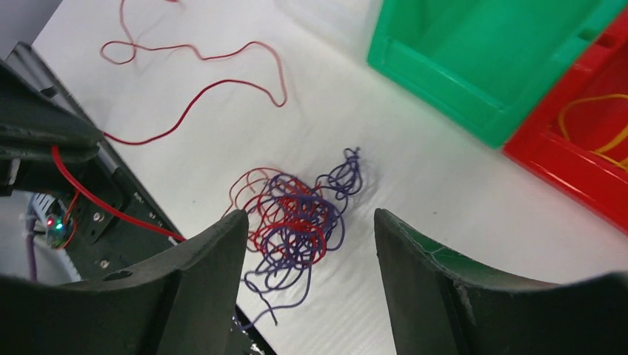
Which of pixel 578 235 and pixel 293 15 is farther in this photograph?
pixel 293 15

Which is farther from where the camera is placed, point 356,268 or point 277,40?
point 277,40

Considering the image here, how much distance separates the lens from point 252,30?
13.70 inches

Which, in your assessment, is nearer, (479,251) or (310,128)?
(479,251)

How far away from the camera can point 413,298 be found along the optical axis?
0.092 metres

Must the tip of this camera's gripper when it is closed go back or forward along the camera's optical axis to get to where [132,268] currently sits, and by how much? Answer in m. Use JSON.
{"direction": "back", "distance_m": 0.068}

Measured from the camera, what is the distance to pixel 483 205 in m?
0.233

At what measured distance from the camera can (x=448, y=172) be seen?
9.70 inches

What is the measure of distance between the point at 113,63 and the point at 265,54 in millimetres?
235

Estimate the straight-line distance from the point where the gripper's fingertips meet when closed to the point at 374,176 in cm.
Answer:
13.0

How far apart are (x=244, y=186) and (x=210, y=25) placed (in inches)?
8.05

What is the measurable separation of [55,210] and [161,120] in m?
0.184

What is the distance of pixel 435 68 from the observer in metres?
0.220

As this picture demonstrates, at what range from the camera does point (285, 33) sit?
0.330 metres

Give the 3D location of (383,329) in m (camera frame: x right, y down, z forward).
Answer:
(0.054, 0.114, 0.240)

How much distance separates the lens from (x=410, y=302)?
95 mm

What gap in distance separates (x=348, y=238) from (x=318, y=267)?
0.036 metres

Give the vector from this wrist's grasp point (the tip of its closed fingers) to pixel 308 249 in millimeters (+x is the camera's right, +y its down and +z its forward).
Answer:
(-2, 42, 114)

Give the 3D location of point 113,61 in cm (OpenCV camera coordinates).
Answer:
(-26.6, -15.8, 42.4)

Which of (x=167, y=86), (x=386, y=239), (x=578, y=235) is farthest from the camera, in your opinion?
(x=167, y=86)

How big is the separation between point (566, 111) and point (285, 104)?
224 millimetres

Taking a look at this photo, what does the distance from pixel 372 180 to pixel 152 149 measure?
25.6cm

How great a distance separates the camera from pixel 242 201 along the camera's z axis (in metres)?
0.307

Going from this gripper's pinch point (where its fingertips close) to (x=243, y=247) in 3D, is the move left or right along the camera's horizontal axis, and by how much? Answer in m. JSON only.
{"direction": "left", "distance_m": 0.028}

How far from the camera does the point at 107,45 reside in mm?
437

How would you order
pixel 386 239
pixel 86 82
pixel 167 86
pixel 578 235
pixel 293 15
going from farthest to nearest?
pixel 86 82 > pixel 167 86 > pixel 293 15 > pixel 578 235 > pixel 386 239

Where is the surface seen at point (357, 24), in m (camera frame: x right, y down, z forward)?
(0.035, -0.121, 0.250)
